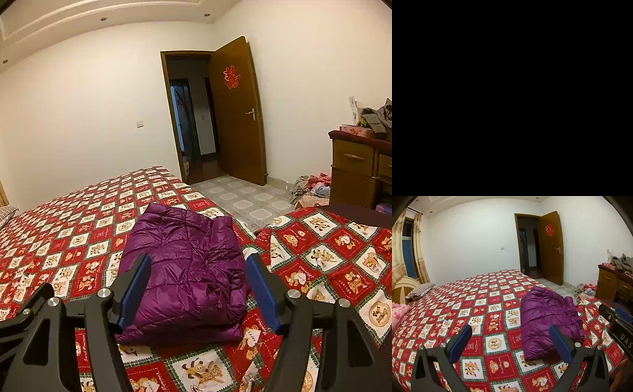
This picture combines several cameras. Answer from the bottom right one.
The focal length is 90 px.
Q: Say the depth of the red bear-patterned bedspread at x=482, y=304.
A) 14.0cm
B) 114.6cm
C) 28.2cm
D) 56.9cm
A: D) 56.9cm
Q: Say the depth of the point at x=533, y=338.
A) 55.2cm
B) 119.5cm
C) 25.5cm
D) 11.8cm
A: C) 25.5cm
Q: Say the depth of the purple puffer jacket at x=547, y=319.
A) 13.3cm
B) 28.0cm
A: B) 28.0cm
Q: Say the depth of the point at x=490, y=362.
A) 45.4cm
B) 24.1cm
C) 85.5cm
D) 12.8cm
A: B) 24.1cm
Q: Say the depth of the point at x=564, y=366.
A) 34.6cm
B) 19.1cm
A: B) 19.1cm
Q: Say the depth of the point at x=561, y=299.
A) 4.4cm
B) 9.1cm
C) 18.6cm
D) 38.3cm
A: D) 38.3cm
